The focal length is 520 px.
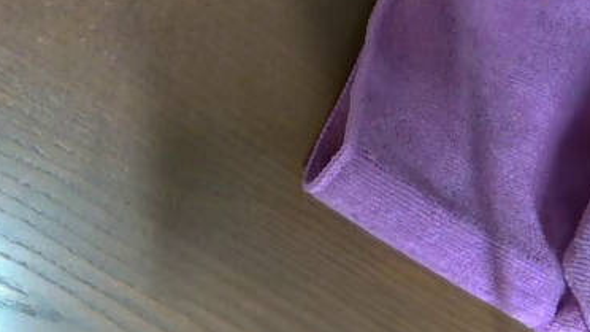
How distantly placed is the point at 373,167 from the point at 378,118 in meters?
0.021

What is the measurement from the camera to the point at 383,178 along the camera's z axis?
0.198m

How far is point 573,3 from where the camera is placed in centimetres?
24.0

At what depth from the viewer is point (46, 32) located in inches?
7.59

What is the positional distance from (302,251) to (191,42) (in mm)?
101

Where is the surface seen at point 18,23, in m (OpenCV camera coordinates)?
(-0.107, -0.056, 0.189)

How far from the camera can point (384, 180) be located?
0.650 feet

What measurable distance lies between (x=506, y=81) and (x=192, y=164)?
13.8 cm

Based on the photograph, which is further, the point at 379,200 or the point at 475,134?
the point at 475,134

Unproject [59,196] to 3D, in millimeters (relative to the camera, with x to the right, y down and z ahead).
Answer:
(-94, 12, 195)

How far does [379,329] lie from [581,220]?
9.4 centimetres

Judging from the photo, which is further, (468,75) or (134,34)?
(468,75)

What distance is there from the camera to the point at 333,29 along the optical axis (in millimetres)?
231

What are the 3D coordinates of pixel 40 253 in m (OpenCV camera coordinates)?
(-0.102, 0.035, 0.193)

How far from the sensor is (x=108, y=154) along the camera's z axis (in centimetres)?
20.1

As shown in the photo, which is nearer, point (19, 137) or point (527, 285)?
point (19, 137)

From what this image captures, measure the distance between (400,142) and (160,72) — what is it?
0.325 ft

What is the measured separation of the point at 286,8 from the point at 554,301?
0.171 meters

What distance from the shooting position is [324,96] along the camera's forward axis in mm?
230

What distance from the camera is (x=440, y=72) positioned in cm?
22.3

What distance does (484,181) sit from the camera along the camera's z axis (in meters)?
0.228
